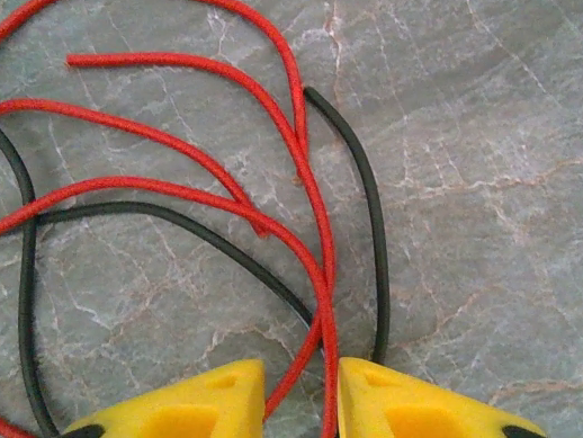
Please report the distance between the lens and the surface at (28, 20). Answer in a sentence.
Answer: The range from the camera to the surface at (28, 20) is 5.2 in.
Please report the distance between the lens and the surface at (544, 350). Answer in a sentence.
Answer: The range from the camera to the surface at (544, 350) is 4.4 in.
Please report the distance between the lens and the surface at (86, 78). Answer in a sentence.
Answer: The range from the camera to the surface at (86, 78) is 5.1 in.
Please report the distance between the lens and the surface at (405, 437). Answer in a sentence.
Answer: The range from the camera to the surface at (405, 437) is 2.9 in.
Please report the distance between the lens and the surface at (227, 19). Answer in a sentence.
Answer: The range from the camera to the surface at (227, 19) is 5.0 in.
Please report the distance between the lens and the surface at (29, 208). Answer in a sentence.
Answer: The range from the camera to the surface at (29, 208) is 4.8 in.
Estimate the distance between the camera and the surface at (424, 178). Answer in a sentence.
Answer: From where the picture was taken, the surface at (424, 178) is about 4.6 in away.
